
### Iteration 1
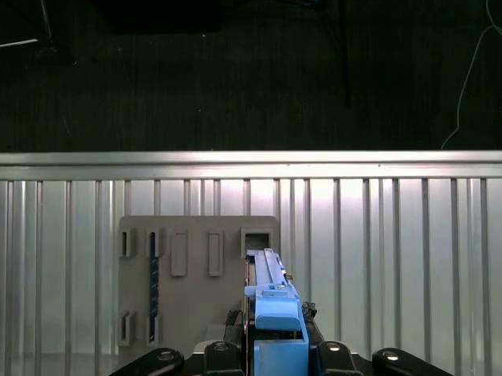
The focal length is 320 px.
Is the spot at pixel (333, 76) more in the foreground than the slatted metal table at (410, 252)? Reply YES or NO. NO

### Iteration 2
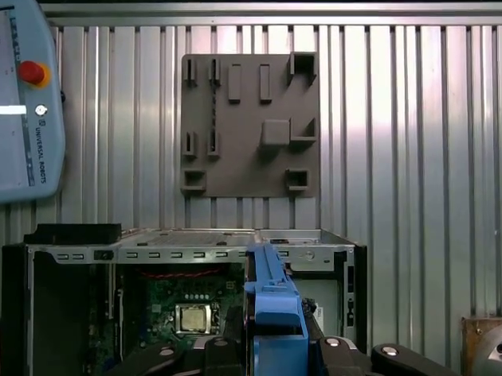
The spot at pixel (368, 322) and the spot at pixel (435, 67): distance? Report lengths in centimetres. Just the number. 40.8
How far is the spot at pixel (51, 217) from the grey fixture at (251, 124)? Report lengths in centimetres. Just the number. 33.5

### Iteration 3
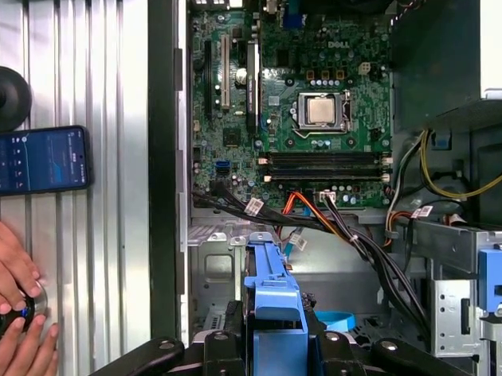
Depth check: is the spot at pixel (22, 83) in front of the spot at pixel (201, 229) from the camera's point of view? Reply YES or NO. NO
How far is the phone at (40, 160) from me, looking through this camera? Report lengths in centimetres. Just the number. 38.6
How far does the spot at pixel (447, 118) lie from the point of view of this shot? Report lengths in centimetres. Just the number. 31.8
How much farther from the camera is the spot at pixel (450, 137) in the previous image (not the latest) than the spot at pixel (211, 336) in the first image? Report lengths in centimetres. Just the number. 10.1
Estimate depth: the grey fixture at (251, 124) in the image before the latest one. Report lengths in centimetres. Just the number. 47.4
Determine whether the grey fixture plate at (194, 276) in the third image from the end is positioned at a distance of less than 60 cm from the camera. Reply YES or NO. YES
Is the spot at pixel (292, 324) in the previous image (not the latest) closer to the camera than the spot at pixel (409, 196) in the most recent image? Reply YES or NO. YES
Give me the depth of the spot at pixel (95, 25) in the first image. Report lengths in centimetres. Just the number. 124.5
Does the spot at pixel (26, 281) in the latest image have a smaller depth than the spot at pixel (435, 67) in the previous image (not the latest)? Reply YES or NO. YES
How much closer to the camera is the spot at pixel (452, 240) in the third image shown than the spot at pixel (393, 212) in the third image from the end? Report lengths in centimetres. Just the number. 15.0
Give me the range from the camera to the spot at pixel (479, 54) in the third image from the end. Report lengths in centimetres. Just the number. 126.0
